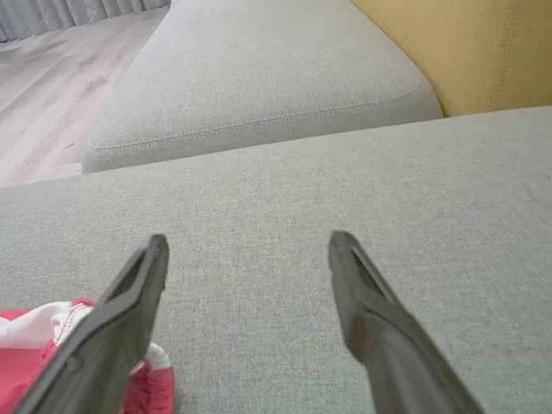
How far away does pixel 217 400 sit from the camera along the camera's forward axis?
0.207 meters

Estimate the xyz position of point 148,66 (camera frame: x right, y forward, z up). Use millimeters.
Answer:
(-256, 779, 282)

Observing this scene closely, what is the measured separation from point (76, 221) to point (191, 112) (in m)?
0.295

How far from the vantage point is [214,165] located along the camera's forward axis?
0.412 m

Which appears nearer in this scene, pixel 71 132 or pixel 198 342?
pixel 198 342

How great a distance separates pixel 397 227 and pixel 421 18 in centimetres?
52.3

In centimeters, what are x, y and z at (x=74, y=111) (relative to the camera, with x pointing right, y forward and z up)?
(-89.1, 168.8, 42.3)

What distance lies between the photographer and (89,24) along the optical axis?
3226 mm

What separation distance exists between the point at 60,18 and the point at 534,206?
4.000 meters

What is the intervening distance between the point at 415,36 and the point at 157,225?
586 mm

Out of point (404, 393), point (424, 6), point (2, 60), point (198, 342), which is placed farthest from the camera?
point (2, 60)

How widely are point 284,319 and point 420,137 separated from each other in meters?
0.249

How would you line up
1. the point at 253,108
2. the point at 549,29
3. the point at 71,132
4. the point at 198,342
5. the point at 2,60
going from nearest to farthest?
the point at 198,342, the point at 549,29, the point at 253,108, the point at 71,132, the point at 2,60

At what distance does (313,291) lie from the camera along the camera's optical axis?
0.830ft

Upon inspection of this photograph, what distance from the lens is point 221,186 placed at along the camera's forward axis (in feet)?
1.210

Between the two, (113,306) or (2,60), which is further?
(2,60)

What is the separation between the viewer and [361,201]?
0.321m

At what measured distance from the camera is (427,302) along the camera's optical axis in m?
0.239

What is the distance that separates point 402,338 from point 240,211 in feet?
0.832

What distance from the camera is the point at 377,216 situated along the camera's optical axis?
302mm

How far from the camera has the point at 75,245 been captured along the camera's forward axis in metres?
0.321

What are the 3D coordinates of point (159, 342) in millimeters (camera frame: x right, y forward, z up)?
(-71, 236, -83)

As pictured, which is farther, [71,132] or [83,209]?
[71,132]
